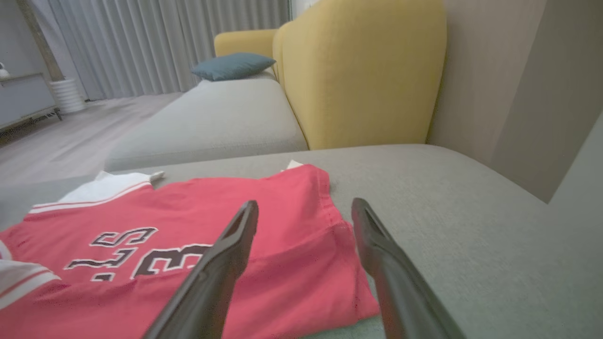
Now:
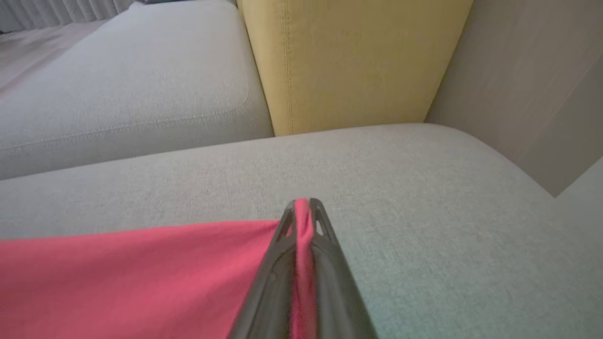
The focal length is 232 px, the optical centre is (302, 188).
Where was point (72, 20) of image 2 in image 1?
[144, 92]
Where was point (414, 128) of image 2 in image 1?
[410, 144]
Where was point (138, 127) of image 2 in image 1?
[225, 148]
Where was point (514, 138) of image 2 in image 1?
[482, 149]
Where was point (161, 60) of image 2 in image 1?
[236, 112]
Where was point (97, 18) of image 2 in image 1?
[163, 92]
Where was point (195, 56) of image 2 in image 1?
[258, 110]
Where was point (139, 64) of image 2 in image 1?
[223, 114]
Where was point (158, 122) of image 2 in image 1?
[238, 145]
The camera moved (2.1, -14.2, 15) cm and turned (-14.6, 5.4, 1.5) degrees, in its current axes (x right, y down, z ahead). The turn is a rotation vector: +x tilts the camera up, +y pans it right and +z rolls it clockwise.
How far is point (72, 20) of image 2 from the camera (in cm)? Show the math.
Match in image 1: (144, 92)
Lens distortion: too large to triangulate
Depth ≈ 248.2 cm
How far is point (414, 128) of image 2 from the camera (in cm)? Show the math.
Match in image 1: (410, 144)
Lens distortion: small
Corrected for the turn = (410, 144) rotated by (14.6, -5.4, -1.5) degrees = (390, 79)
Parallax in y = 79 - 128 = -49 px
Pixels from centre = 79 - 188 = -109 px
Depth = (focal length · move down - pixels from centre · move ahead) / parallax = (232 · (-14.2) - (-109) · 15) / (-49) = (-3294.4 - (-1635)) / (-49) = -1659.4 / (-49) = 33.9 cm
